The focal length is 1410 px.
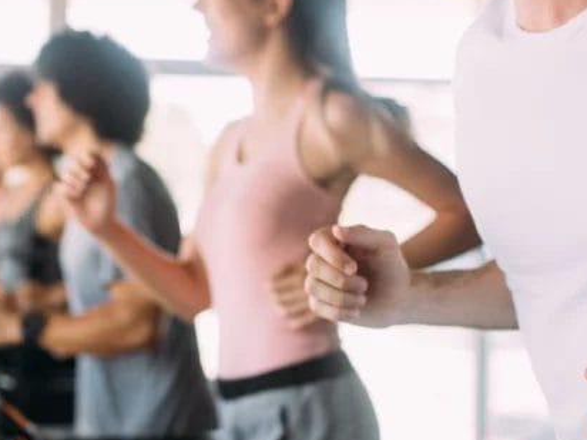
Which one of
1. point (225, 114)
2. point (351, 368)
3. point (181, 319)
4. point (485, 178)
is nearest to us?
point (485, 178)

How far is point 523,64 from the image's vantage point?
1.45 metres

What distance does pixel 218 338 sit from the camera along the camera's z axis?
2.45m

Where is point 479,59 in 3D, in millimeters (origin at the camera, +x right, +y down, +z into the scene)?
(206, -178, 1552)

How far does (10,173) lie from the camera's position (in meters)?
6.65

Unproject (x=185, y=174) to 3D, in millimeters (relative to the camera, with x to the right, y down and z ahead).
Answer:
(-538, -229, 7081)

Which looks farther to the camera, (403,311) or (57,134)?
(57,134)

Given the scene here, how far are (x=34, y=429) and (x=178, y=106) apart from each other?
3.88 meters

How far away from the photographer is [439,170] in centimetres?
236

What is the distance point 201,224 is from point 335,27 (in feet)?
1.41

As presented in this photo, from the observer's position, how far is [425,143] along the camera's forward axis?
286 inches

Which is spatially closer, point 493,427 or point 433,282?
point 433,282

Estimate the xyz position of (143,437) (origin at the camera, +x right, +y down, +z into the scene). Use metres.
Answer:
(-0.35, 0.50, 3.28)

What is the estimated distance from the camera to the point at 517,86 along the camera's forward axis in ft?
4.78

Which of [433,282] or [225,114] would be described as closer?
[433,282]

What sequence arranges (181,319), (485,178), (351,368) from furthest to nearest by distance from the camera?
(181,319) → (351,368) → (485,178)

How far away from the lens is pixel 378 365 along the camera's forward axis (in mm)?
7369

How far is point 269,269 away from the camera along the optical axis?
236 cm

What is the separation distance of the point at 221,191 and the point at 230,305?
21cm

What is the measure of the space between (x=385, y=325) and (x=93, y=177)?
0.94 meters

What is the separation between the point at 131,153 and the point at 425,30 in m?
4.09

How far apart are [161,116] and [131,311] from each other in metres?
3.87

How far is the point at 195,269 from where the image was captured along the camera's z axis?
2.73 meters
